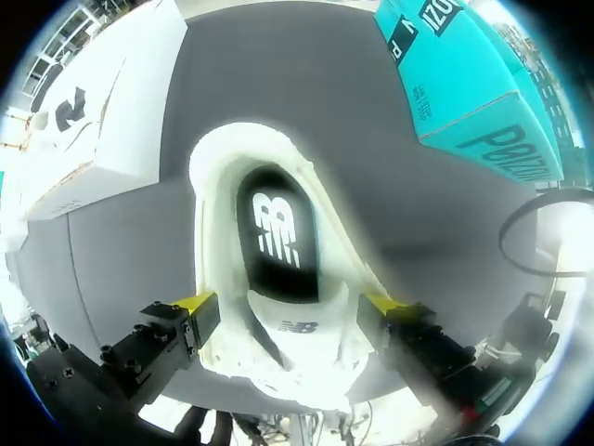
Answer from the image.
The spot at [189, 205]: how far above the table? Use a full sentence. The spot at [189, 205] is 0 mm above the table.
